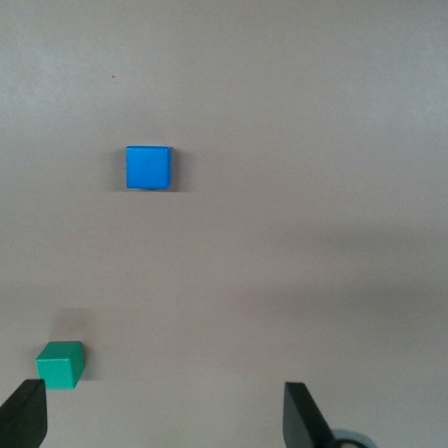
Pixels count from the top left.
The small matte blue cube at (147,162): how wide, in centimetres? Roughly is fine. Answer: Just about 5 cm.
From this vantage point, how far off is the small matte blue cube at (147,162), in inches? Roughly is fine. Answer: About 19 in.
